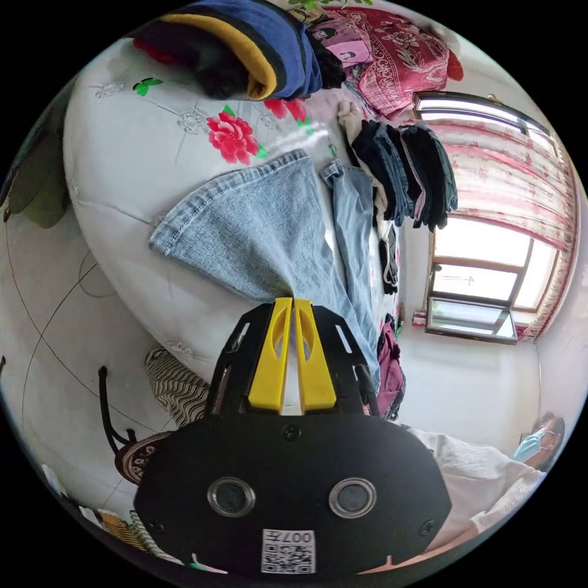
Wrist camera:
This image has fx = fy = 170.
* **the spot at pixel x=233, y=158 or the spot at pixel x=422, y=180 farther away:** the spot at pixel x=422, y=180
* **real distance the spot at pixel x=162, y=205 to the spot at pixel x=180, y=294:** 8.0 centimetres
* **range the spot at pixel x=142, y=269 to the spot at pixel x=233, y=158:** 15.4 centimetres
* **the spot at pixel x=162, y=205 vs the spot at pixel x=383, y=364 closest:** the spot at pixel x=162, y=205
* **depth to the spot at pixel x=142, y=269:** 10.4 centimetres
